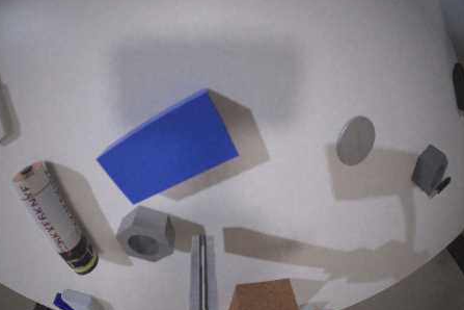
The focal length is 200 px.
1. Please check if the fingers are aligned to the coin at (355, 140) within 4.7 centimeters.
no
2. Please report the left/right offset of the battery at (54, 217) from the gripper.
7.4 centimeters to the left
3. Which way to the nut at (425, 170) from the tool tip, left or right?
right
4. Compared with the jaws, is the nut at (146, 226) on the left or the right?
left
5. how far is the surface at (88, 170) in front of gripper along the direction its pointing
0.9 centimeters
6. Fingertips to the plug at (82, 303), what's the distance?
17.4 centimeters
